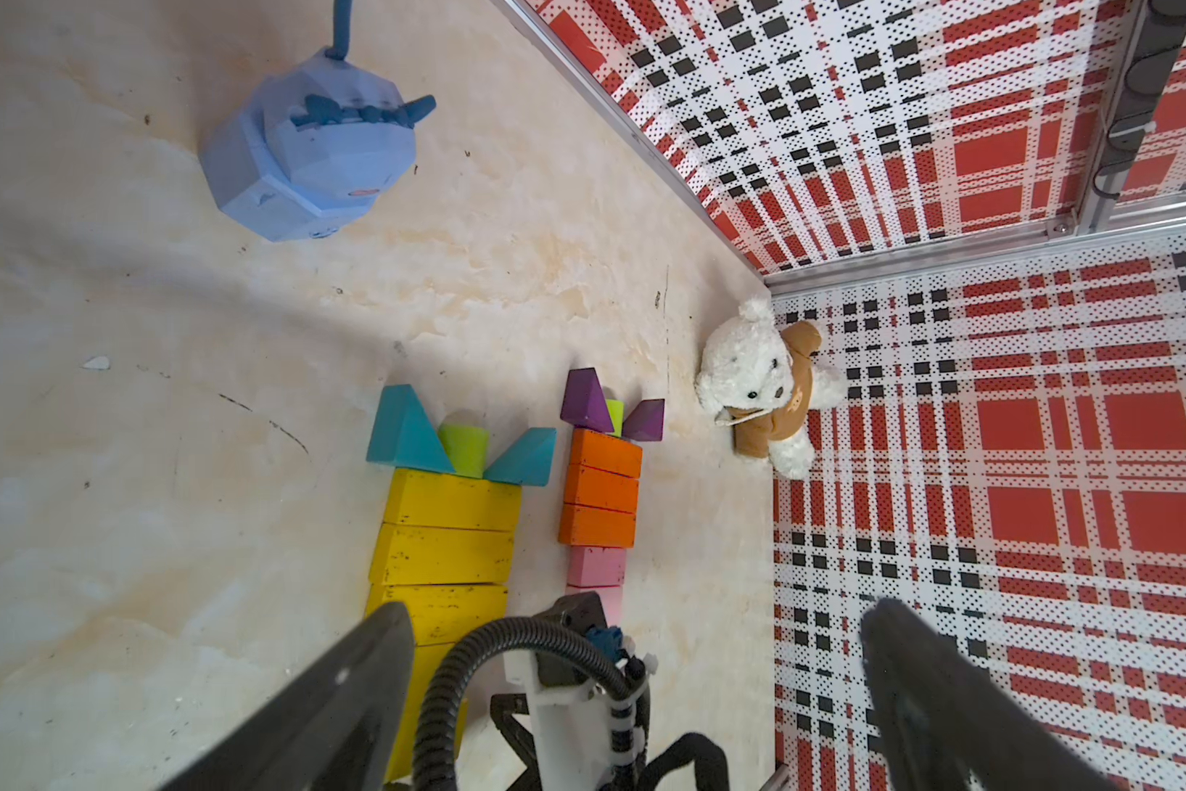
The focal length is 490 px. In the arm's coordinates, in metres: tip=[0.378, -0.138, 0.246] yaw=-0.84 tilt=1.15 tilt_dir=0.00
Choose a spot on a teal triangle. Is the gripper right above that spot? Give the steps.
Teal triangle: pixel (405, 444)
Going straight down, the gripper lands at: (208, 559)
Gap right in the image: about 0.069 m
Gap up in the image: about 0.051 m
Image right, in the arm's axes = (cos(yaw), sin(yaw)) = (cos(-0.84), sin(-0.84)) = (0.667, -0.745)
Image up, in the arm's axes = (-sin(yaw), cos(yaw)) = (0.745, 0.667)
Move = gap right * image right + gap up * image up = 0.069 * (0.667, -0.745) + 0.051 * (0.745, 0.667) = (0.084, -0.017) m
New position = tip + move = (0.378, -0.138) + (0.084, -0.017) = (0.462, -0.155) m
Distance to move = sqrt(0.084^2 + (-0.017)^2) = 0.086 m
Lined up (within 0.02 m)? 0.086 >= 0.02, so no
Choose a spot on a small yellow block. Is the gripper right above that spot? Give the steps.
Small yellow block: pixel (429, 498)
Going straight down, the gripper lands at: (208, 559)
Gap right in the image: about 0.099 m
Gap up in the image: about 0.025 m
Image right, in the arm's axes = (cos(yaw), sin(yaw)) = (cos(-0.84), sin(-0.84)) = (0.667, -0.745)
Image up, in the arm's axes = (-sin(yaw), cos(yaw)) = (0.745, 0.667)
Move = gap right * image right + gap up * image up = 0.099 * (0.667, -0.745) + 0.025 * (0.745, 0.667) = (0.085, -0.057) m
New position = tip + move = (0.378, -0.138) + (0.085, -0.057) = (0.463, -0.195) m
Distance to move = sqrt(0.085^2 + (-0.057)^2) = 0.102 m
Lined up (within 0.02 m)? 0.102 >= 0.02, so no
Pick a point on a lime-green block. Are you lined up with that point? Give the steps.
Lime-green block: pixel (463, 438)
Going straight down, the gripper lands at: (208, 559)
Gap right in the image: about 0.118 m
Gap up in the image: about 0.060 m
Image right, in the arm's axes = (cos(yaw), sin(yaw)) = (cos(-0.84), sin(-0.84)) = (0.667, -0.745)
Image up, in the arm's axes = (-sin(yaw), cos(yaw)) = (0.745, 0.667)
Move = gap right * image right + gap up * image up = 0.118 * (0.667, -0.745) + 0.060 * (0.745, 0.667) = (0.123, -0.048) m
New position = tip + move = (0.378, -0.138) + (0.123, -0.048) = (0.501, -0.186) m
Distance to move = sqrt(0.123^2 + (-0.048)^2) = 0.132 m
Lined up (within 0.02 m)? 0.132 >= 0.02, so no
